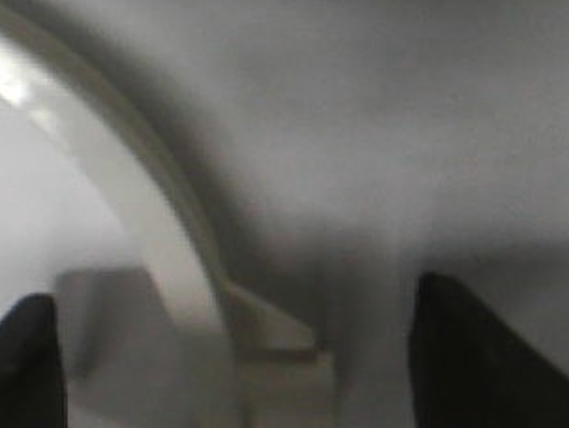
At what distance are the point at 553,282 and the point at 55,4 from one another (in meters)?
0.076

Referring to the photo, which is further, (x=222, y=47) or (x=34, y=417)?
(x=222, y=47)

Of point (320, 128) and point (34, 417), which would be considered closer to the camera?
point (34, 417)

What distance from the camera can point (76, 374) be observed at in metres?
0.139

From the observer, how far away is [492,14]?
119 millimetres

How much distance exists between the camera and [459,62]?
0.395ft

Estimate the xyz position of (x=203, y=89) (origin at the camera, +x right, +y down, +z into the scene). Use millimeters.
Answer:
(-11, -17, 122)

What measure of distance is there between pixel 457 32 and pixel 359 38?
0.013m

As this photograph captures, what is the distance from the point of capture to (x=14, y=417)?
9.1 centimetres

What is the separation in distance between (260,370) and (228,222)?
2.0 cm

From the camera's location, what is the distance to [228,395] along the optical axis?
0.379 ft

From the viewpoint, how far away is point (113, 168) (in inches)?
4.31

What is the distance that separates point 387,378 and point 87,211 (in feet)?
0.159

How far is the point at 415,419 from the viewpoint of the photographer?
0.119 meters

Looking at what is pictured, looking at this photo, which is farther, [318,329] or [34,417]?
[318,329]

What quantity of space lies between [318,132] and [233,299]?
24mm

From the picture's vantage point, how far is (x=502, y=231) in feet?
0.413

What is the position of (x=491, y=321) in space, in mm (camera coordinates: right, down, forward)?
(22, 11, 104)

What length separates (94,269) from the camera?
0.136m

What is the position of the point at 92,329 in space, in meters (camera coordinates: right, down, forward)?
(-0.028, 0.017, 0.137)
